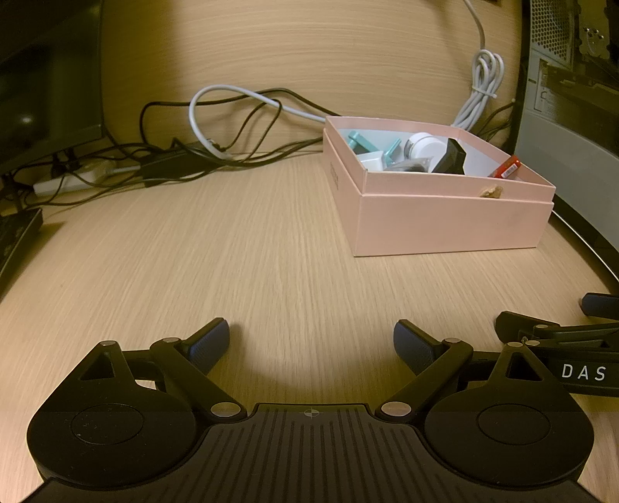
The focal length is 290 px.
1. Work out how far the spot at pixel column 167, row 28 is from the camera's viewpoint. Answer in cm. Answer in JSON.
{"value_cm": 27.9}
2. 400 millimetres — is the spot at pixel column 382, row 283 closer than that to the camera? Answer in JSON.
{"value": true}
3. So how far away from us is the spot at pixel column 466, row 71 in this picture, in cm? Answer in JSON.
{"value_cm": 33.0}
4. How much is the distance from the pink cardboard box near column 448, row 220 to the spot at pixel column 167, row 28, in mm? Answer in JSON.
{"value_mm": 441}
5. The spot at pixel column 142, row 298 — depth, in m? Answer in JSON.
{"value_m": 0.180}
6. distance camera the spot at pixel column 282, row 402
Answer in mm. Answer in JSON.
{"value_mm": 127}
